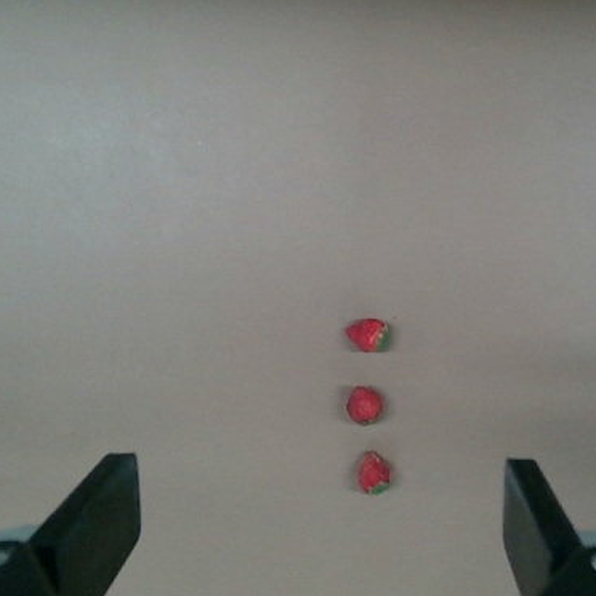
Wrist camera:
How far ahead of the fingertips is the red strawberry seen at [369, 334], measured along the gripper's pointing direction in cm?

38.9 centimeters

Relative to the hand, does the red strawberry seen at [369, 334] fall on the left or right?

Right

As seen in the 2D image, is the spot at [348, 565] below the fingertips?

Yes

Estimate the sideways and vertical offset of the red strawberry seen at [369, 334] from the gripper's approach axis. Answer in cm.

Right 1.6 centimeters, then down 6.6 centimeters

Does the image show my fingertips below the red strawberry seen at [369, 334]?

Yes

